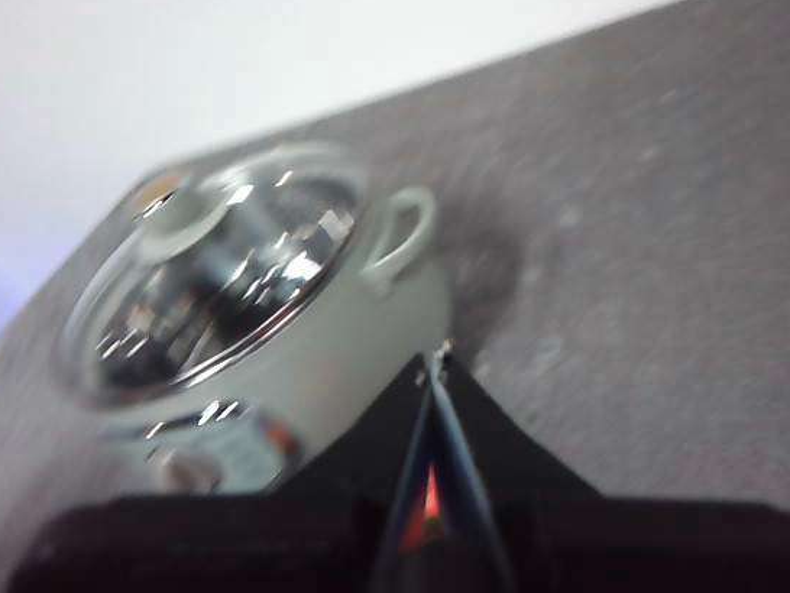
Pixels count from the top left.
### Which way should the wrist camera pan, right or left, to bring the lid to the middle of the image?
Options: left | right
left

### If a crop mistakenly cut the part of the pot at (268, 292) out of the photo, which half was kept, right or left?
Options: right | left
right

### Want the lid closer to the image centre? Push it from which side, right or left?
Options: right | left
left

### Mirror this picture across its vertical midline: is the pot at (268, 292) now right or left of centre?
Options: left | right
right

